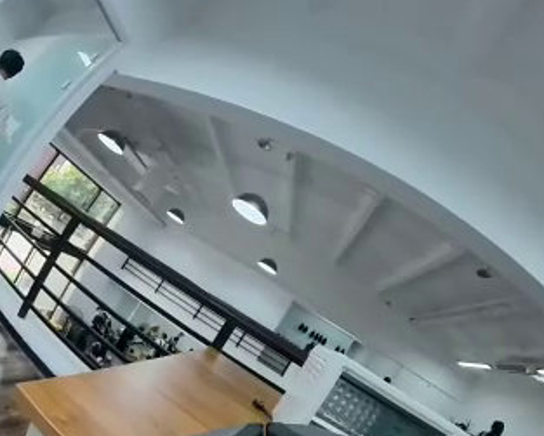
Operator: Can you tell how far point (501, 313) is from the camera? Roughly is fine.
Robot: The camera is 3.70 metres from point (501, 313).
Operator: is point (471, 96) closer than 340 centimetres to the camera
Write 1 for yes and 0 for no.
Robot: 1
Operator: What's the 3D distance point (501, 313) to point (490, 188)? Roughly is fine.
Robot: Somewhere around 3.87 metres.
